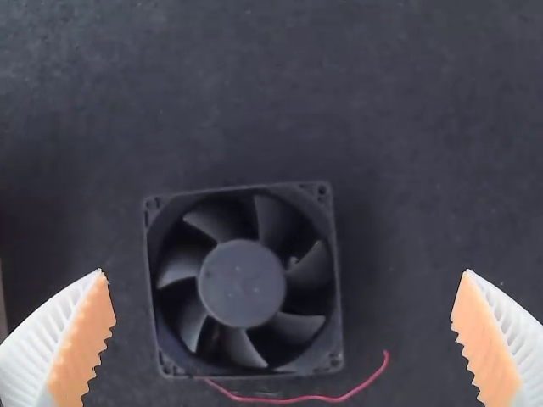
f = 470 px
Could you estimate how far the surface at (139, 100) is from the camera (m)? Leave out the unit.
0.258
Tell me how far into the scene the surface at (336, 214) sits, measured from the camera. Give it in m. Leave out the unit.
0.249
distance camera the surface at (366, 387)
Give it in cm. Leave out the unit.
24.3
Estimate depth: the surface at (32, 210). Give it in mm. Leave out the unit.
258
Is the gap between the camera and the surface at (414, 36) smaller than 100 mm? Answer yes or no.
No.
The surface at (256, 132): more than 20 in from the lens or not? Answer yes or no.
No.
